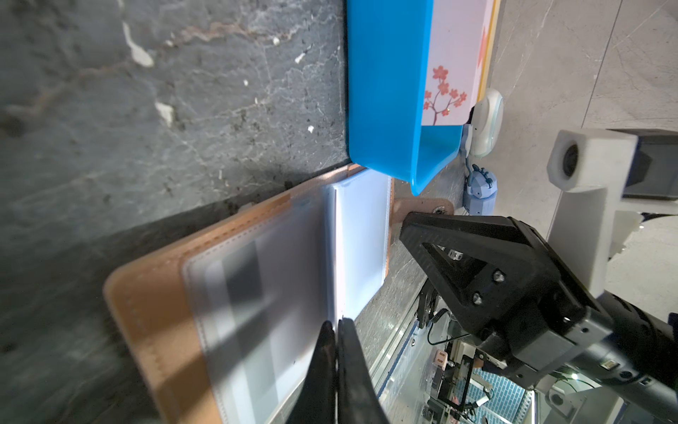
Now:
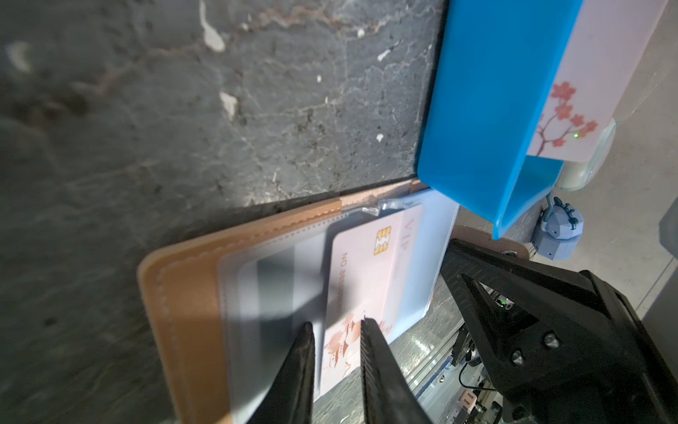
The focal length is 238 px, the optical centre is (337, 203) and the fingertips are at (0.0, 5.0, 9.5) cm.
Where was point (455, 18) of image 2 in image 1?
[353, 22]
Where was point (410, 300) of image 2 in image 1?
[366, 274]
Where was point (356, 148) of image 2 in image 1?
[291, 140]
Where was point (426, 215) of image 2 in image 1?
[366, 193]
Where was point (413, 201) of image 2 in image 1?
[350, 182]
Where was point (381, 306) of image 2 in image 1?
[343, 285]
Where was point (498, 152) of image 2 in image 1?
[402, 124]
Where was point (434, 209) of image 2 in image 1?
[372, 186]
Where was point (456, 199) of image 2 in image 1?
[382, 169]
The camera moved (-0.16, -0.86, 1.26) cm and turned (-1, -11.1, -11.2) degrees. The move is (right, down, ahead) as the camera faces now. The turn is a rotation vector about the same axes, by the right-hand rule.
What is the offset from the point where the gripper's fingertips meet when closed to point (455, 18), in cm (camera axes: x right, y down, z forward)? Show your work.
Same point in image 1: (353, 22)
Lens distortion: small, but non-square pixels can throw off triangulation
Estimated depth ≈ 8.4 cm
Right of the camera ≈ 4.2 cm
Down from the camera ≈ -6.2 cm
From the fingertips = (right, down, depth) - fingertips = (4.2, -6.2, 8.4) - (0.0, 5.0, 9.5) = (4.2, -11.2, -1.1) cm
Is that point where the fingertips would close? no
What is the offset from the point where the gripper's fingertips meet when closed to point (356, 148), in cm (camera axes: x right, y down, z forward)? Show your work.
Same point in image 1: (291, 140)
Lens distortion: small
Corrected for the turn = (291, 140) rotated by (1, 11.1, 11.2) degrees = (351, 133)
Disparity in y = 133 - 148 = -15 px
Pixels from centre = 133 - 203 = -70 px
Depth = (focal length × move down - pixels from centre × move ahead) / disparity = (238 × (-0.86) - (-70) × 1.26) / (-15) = (-204.68 - (-88.2)) / (-15) = -116.48 / (-15) = 7.8 cm
Right of the camera = (x - centre x) × depth / focal length = (356 - 337) × 7.8 / 238 = 0.6 cm
Down from the camera = (y - centre y) × depth / focal length = (148 - 203) × 7.8 / 238 = -1.8 cm
From the fingertips = (right, down, depth) - fingertips = (0.6, -1.8, 7.8) - (0.0, 5.0, 9.5) = (0.6, -6.8, -1.7) cm
Is that point where the fingertips would close? no
